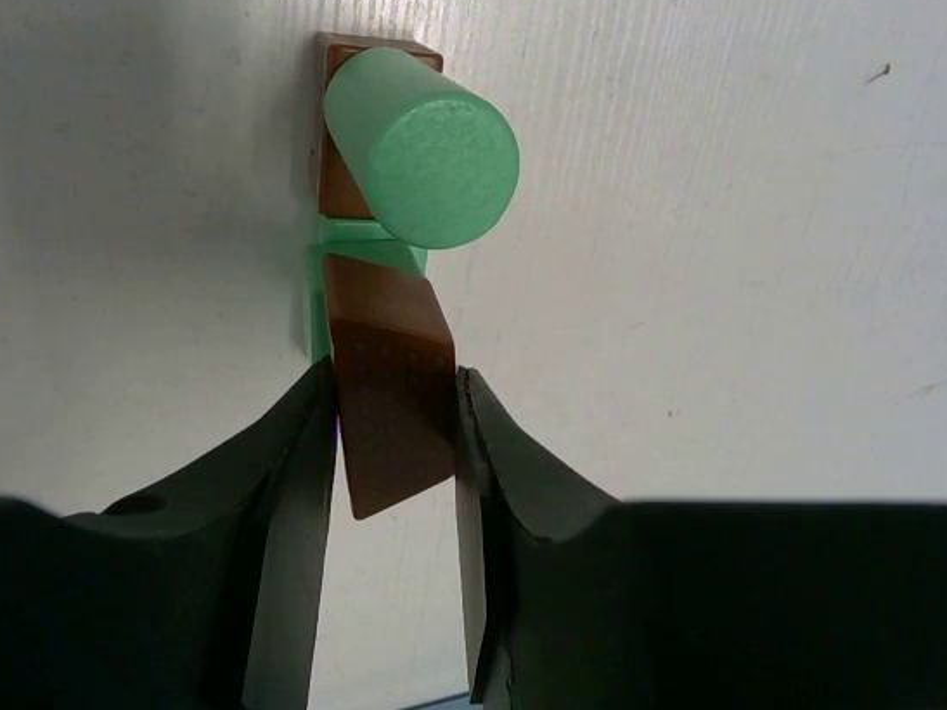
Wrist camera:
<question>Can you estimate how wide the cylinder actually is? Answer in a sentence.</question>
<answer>The cylinder has a width of 2.8 centimeters.</answer>
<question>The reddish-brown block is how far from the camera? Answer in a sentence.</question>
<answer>The estimated depth of the reddish-brown block from the camera is 13.5 centimeters.</answer>
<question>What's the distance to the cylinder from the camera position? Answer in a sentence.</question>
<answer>The range from the camera to the cylinder is 11.8 centimeters.</answer>
